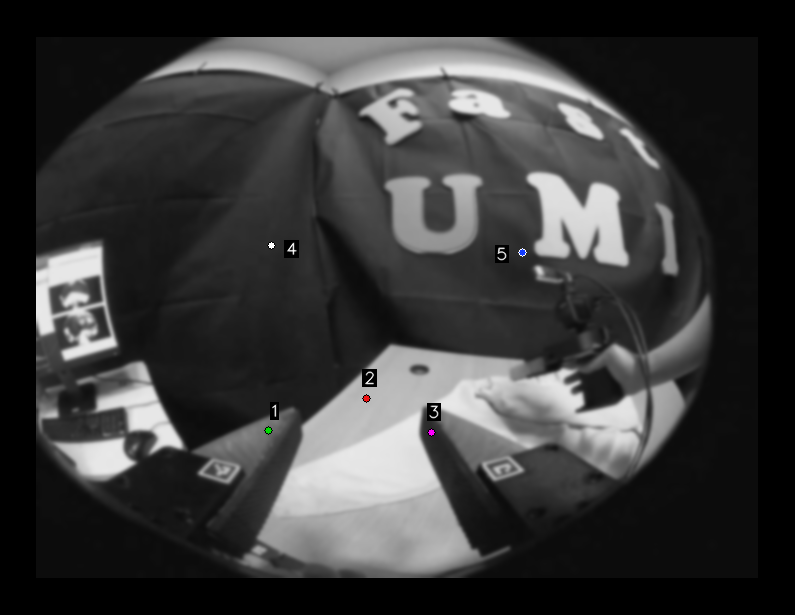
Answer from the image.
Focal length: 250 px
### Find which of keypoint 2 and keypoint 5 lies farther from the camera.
Looks like keypoint 5.

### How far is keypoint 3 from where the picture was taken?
118 millimetres from the camera.

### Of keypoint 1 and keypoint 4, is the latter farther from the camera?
yes

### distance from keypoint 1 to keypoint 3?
My estimate is 89 millimetres.

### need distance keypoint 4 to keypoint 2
Close to 571 millimetres.

